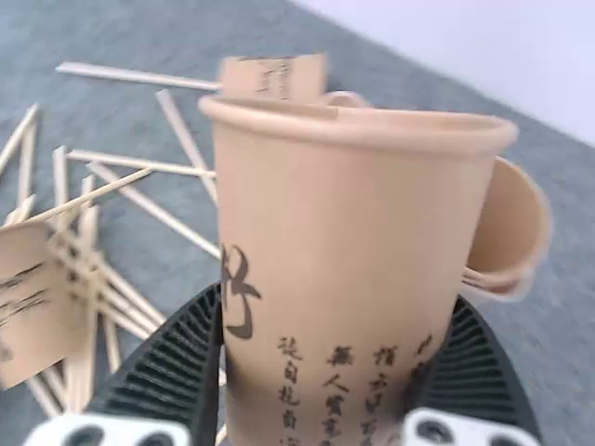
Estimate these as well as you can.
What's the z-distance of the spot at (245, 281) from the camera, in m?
About 0.088 metres from the camera.

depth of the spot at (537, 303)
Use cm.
Roughly 40.6 centimetres.

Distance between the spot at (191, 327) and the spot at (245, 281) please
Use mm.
Around 28 millimetres.

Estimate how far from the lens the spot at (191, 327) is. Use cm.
The spot at (191, 327) sits about 10.6 centimetres away.

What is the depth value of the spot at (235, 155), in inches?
Looks like 3.1 inches.

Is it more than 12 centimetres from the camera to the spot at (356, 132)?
No.

